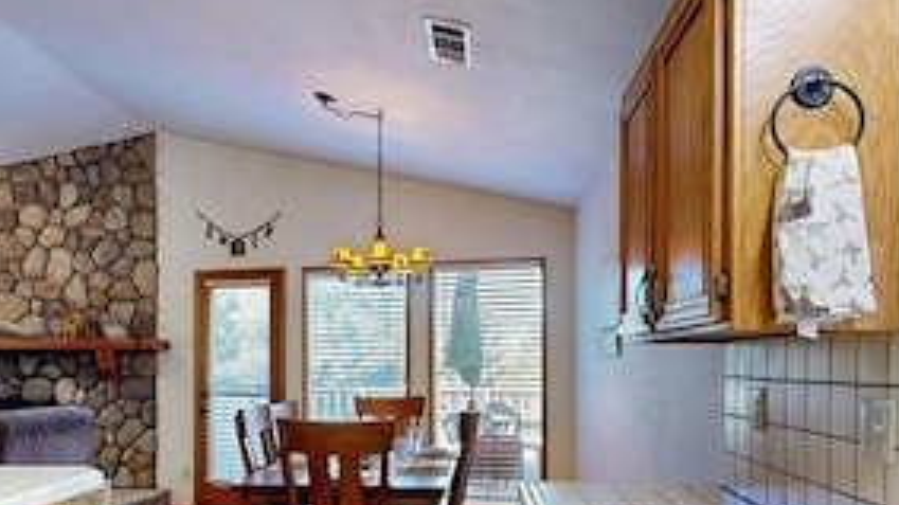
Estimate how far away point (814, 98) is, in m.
1.362
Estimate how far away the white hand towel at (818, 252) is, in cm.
130.6
